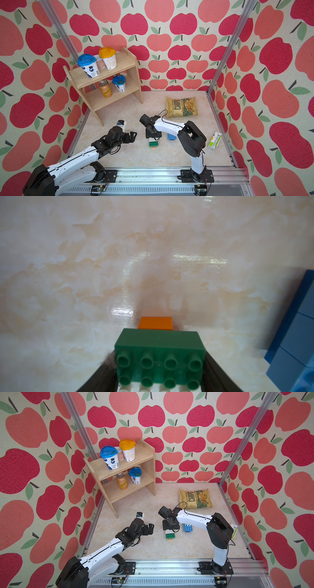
### Give me the depth of the spot at pixel (272,355). In cm, please. Answer in JSON.
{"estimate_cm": 11.8}

### What's the depth of the spot at pixel (149,236) in this frame (cm)? Answer in JSON.
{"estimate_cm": 9.6}

### What's the distance to the spot at pixel (120,227) from the camera position (cm)? Answer in JSON.
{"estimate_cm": 9.5}

### From the camera, how far is the spot at pixel (108,352) (cm)? Answer in JSON.
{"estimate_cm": 13.0}

### The spot at pixel (149,236) from the spot at pixel (108,352), distance (cm)? Answer in JSON.
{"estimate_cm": 12.7}

### Depth to the spot at pixel (285,218), please. In cm, please. Answer in JSON.
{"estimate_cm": 9.1}

### distance the spot at pixel (272,355) and the spot at pixel (285,218)
In cm, please. Answer in JSON.
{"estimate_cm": 12.4}

### Estimate the camera's range to the spot at pixel (213,229). In cm, please. Answer in JSON.
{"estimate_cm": 9.4}

